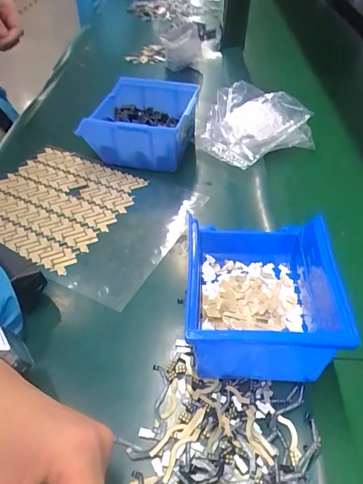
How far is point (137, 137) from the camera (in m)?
0.460
